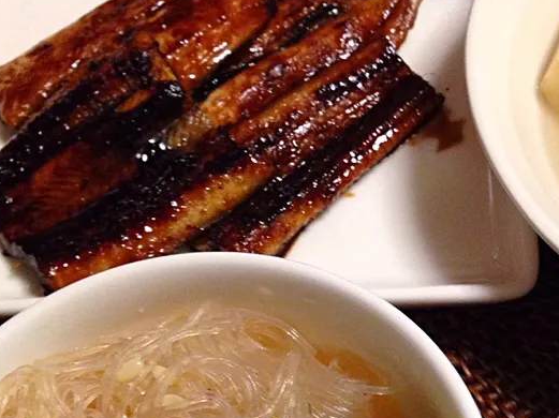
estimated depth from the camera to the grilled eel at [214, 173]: 341mm
